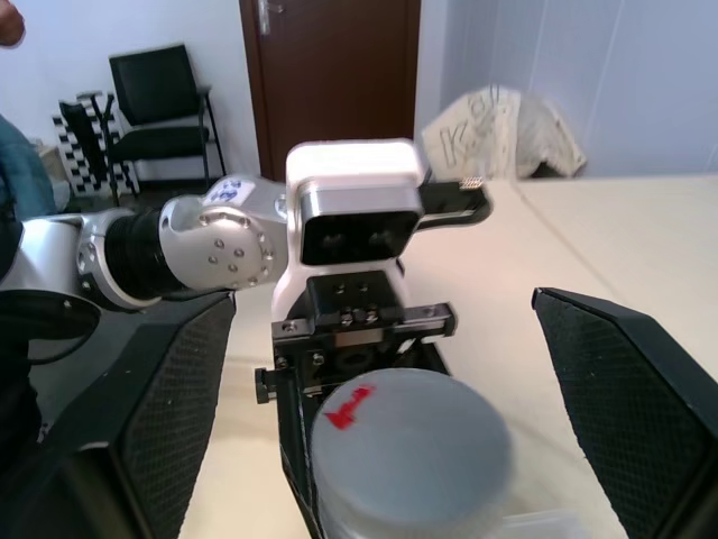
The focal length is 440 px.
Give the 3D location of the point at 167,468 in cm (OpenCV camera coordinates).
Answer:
(-2.8, 3.0, 6.5)

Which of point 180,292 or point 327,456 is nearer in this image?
point 327,456

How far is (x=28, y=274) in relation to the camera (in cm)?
26.0

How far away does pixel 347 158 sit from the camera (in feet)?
0.519

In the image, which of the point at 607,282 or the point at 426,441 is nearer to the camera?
the point at 426,441

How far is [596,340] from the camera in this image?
0.259 feet

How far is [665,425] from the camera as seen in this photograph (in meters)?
0.062

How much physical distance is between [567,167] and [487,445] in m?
1.249

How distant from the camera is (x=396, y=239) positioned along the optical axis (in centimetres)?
17.4

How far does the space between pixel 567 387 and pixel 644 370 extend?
2.4 cm

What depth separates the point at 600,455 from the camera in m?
0.077

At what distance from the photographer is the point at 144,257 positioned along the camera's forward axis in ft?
0.907

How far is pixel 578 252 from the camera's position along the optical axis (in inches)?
21.69

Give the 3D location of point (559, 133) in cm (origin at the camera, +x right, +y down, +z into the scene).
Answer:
(54.2, -35.2, 116.0)

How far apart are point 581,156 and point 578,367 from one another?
1.248 m

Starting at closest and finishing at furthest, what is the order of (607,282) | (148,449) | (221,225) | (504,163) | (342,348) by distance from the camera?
1. (148,449)
2. (342,348)
3. (221,225)
4. (607,282)
5. (504,163)

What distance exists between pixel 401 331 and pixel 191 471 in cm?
11.4

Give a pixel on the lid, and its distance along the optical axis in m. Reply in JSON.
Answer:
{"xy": [410, 450], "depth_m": 0.097}
